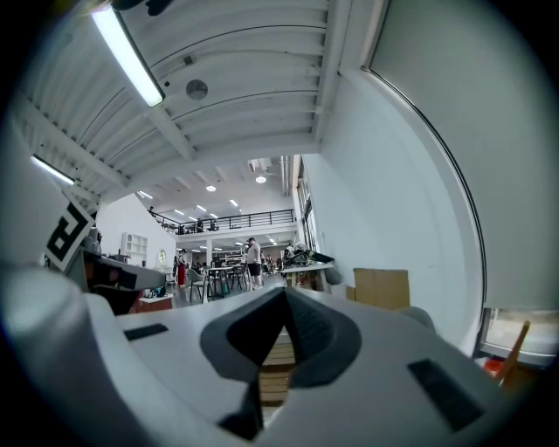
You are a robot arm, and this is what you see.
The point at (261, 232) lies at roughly 503.9 cm from the camera.
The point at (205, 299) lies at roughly 249.3 cm from the camera.
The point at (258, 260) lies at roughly 383.5 cm from the camera.
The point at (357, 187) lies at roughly 104.5 cm from the camera.
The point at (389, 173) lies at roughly 65.7 cm from the camera.
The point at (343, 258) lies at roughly 148.2 cm from the camera.
